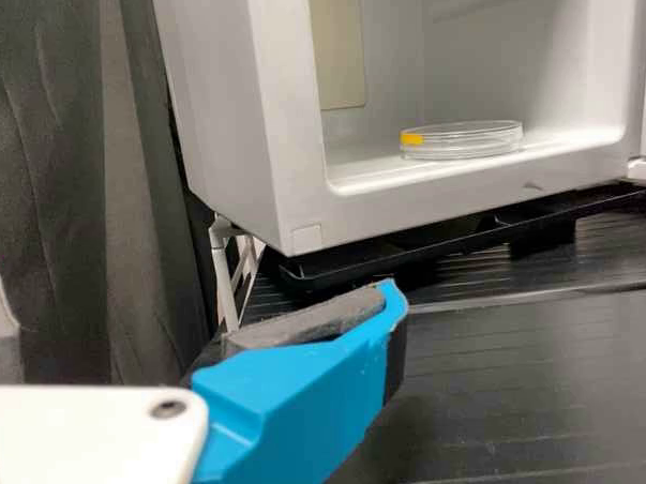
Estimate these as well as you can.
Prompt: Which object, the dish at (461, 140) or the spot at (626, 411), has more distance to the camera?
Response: dish at (461, 140)

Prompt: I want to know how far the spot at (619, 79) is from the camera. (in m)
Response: 0.377

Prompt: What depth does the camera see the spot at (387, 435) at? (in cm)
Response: 18.7

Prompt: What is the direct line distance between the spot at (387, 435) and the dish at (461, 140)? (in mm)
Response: 235

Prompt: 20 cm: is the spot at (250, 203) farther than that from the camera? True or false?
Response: true

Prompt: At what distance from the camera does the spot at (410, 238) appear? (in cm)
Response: 32.8

